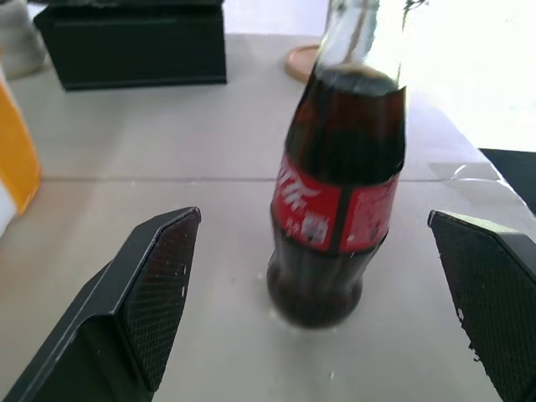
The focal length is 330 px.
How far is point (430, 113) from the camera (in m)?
0.422
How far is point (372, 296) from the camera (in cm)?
21.9
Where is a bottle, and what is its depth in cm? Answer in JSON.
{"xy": [345, 144], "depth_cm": 12.3}
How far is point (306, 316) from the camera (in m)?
0.202
